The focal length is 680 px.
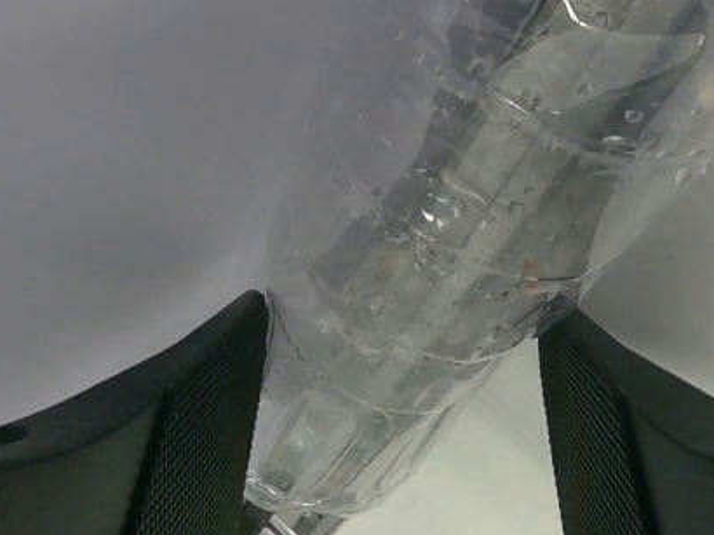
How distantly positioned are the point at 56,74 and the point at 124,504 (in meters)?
0.129

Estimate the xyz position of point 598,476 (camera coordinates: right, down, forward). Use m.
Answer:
(0.031, 0.027, 0.086)

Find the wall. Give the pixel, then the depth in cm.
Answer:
(79, 65), 18.1 cm

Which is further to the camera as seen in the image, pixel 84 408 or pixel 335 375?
pixel 335 375

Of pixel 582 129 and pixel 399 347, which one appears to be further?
pixel 399 347

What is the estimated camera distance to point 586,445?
0.304ft

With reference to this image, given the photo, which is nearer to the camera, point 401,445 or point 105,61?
point 401,445

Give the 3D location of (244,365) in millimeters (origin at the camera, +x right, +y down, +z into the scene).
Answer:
(-22, 19, 142)

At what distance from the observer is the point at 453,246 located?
0.112 meters

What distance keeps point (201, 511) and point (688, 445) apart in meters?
0.081

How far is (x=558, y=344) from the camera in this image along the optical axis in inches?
4.53

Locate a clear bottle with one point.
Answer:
(566,117)

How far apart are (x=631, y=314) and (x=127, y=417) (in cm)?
9.5

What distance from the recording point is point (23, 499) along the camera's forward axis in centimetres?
7.6

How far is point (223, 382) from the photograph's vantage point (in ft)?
0.429

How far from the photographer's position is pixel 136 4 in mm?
168

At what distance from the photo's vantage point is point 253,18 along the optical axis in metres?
0.160

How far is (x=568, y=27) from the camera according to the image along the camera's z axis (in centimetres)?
8.9
